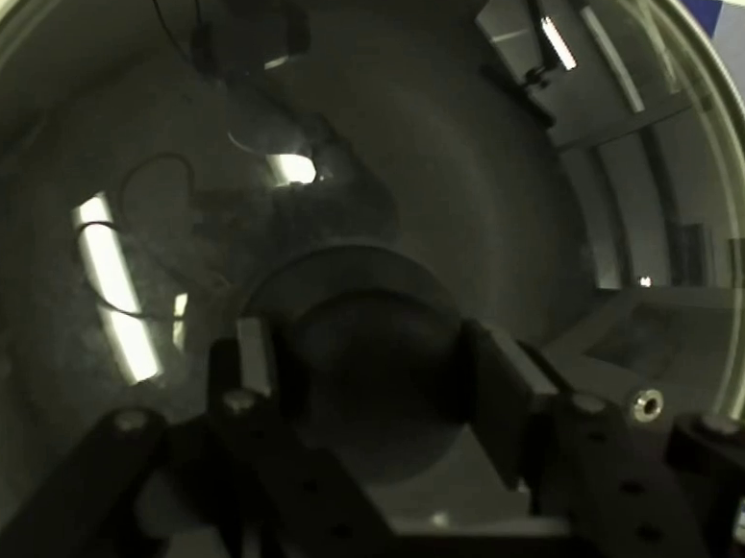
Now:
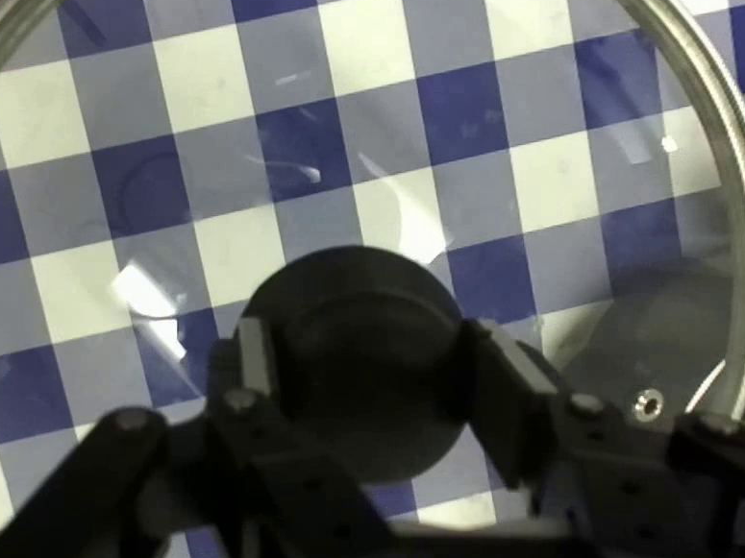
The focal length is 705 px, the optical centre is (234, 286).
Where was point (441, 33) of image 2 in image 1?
out of view
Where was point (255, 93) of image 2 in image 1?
out of view
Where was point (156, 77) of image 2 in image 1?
out of view
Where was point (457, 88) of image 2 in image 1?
out of view
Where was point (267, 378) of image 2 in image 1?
on the gripper
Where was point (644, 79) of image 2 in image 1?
out of view
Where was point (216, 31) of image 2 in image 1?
out of view
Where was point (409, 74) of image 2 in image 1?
out of view
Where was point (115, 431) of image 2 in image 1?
on the gripper
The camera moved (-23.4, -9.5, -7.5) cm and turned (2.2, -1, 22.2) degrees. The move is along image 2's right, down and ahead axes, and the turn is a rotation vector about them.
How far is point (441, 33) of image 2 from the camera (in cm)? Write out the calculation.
Same point in image 1: out of view, so can't triangulate
Depth ≈ 34.2 cm
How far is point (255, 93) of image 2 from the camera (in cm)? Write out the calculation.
Same point in image 1: out of view, so can't triangulate
Depth ≈ 34.0 cm
